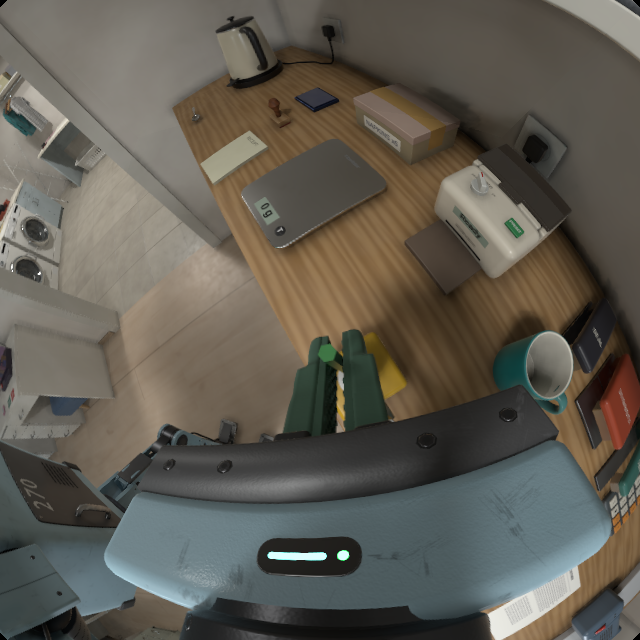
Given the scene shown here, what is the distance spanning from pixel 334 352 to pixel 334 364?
0.013 m

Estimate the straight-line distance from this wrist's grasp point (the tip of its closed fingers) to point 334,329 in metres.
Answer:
0.226

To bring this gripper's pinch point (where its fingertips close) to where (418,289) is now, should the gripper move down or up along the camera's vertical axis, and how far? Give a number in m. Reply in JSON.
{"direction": "up", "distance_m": 0.060}

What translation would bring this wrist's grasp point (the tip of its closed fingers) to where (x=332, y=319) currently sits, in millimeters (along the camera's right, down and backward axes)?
(7, -17, -230)

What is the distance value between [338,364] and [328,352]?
0.016 meters

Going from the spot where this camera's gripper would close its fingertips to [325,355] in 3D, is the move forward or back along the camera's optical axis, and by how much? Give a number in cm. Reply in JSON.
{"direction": "back", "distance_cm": 4.5}

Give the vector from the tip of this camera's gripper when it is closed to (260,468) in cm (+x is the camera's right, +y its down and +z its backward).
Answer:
(-2.5, 2.0, 9.4)

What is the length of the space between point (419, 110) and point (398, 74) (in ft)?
0.716

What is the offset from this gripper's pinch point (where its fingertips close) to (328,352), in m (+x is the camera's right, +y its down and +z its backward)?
(-0.008, -0.003, 0.045)

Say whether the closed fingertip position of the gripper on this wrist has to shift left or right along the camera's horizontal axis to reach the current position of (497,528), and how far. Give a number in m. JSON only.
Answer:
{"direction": "right", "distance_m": 0.018}

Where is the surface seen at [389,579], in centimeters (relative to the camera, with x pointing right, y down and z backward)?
(1.1, 4.0, -2.7)

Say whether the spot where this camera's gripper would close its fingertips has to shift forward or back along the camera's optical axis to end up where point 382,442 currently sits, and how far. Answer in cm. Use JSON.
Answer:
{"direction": "back", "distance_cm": 9.5}

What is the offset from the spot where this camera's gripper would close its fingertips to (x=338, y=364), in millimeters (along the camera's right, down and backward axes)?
(-3, 4, 32)

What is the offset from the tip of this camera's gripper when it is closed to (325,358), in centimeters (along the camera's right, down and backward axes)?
(-0.9, -0.1, 4.6)

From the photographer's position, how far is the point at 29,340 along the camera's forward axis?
911mm

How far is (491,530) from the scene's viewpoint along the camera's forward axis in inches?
1.10

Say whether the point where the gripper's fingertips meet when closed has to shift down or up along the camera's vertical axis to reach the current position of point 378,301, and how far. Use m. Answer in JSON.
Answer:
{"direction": "up", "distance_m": 0.042}

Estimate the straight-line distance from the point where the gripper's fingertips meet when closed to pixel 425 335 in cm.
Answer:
24.1

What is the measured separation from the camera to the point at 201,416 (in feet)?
4.222

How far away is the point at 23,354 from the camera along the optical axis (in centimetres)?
83.5
